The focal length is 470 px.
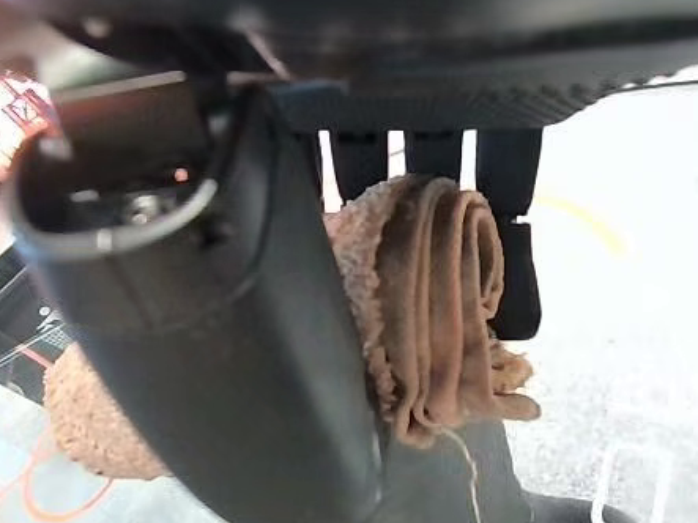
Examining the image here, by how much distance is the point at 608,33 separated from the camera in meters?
0.05

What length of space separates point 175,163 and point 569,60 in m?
0.05

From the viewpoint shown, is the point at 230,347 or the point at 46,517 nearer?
the point at 230,347

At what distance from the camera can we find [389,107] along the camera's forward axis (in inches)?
2.56

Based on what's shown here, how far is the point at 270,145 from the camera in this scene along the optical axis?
0.06m

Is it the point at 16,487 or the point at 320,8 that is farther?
the point at 16,487

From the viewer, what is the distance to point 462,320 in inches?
3.78

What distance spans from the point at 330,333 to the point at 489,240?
0.164 ft

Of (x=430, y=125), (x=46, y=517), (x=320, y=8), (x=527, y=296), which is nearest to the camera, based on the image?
(x=320, y=8)

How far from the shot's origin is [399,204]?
9.6cm

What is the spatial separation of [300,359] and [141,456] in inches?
3.36

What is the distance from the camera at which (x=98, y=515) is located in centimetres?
23.4

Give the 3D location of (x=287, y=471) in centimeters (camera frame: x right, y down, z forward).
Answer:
(-1.0, 3.4, 7.9)

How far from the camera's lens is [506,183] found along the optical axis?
0.395 ft

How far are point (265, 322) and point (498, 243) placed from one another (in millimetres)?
65

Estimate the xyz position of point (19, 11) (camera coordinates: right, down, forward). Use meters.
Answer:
(-0.034, -0.026, 0.052)

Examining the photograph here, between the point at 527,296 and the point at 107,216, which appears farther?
the point at 527,296

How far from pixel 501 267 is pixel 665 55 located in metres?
0.07

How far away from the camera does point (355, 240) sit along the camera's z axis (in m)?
0.09

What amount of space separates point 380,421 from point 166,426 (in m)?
0.04

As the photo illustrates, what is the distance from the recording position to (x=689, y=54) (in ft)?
0.17

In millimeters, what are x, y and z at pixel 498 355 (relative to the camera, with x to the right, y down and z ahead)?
(34, 21, 104)

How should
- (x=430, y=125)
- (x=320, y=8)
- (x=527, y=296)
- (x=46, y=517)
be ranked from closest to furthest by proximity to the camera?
1. (x=320, y=8)
2. (x=430, y=125)
3. (x=527, y=296)
4. (x=46, y=517)
